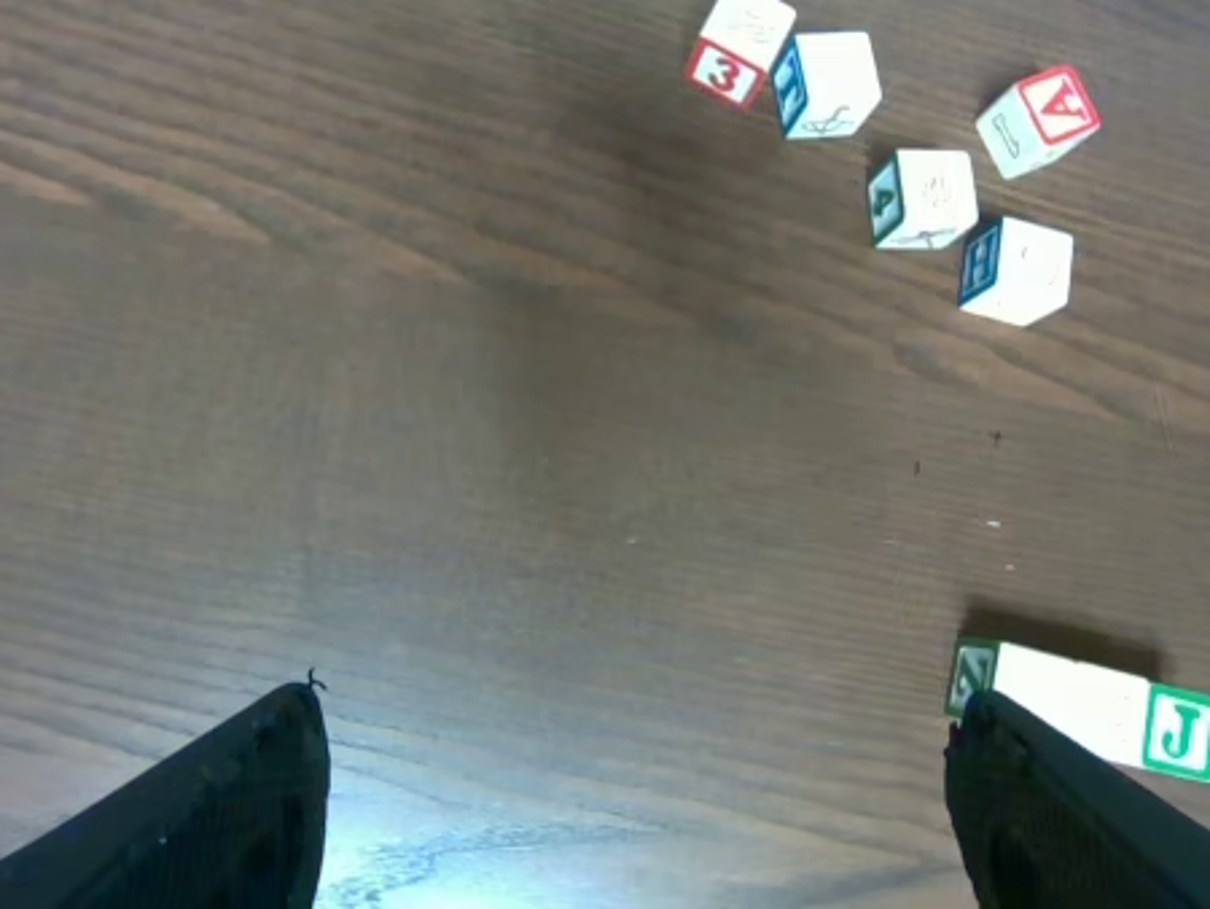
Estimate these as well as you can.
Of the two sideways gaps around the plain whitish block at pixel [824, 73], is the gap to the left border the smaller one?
no
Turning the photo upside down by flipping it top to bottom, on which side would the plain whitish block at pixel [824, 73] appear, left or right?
right
